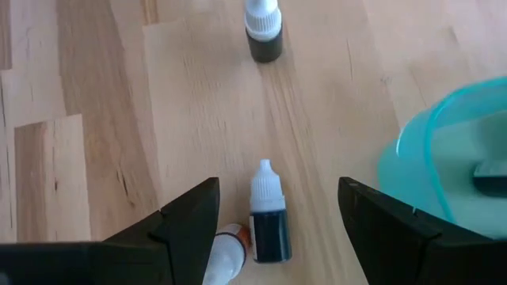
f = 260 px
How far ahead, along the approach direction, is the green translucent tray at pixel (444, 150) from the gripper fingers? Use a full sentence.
Along where the gripper points, the separation between its tips and the green translucent tray at pixel (444, 150) is 1.0 inches.
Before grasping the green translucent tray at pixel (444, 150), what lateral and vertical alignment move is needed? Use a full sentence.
To line the gripper up with the green translucent tray at pixel (444, 150), it should move 3.4 inches right and 0.3 inches up.
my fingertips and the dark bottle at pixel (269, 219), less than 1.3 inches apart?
yep
